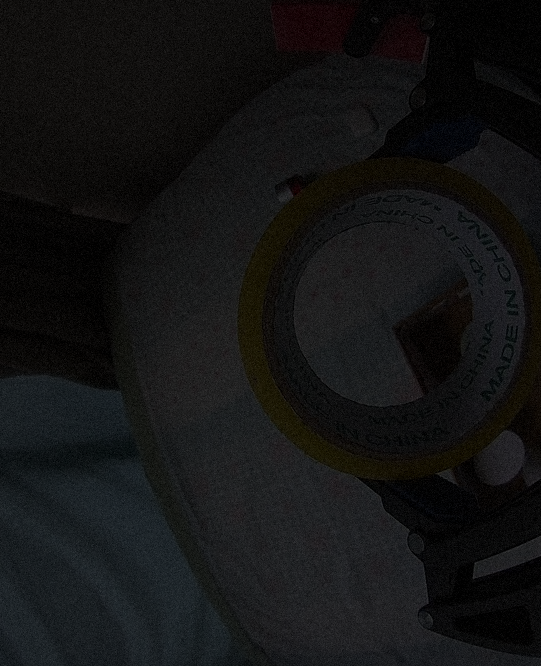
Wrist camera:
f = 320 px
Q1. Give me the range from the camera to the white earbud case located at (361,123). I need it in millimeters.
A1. approximately 424 mm

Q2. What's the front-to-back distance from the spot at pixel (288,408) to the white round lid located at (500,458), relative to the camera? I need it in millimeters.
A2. approximately 191 mm

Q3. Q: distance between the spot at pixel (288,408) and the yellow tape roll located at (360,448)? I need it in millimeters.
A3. approximately 25 mm

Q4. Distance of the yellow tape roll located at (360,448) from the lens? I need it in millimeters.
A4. approximately 87 mm

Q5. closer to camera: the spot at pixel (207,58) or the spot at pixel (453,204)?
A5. the spot at pixel (453,204)

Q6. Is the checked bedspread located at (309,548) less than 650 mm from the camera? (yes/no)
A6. yes

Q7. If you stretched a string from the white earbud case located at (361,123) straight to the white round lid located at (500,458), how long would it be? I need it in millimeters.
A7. approximately 536 mm

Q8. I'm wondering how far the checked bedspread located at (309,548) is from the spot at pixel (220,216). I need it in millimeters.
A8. approximately 628 mm

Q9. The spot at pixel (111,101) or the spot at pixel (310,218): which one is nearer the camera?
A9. the spot at pixel (310,218)

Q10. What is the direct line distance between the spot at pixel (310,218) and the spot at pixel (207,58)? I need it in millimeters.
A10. approximately 775 mm

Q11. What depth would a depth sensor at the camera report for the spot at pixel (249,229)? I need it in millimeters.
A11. approximately 540 mm

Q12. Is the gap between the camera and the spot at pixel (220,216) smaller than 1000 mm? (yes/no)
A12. yes

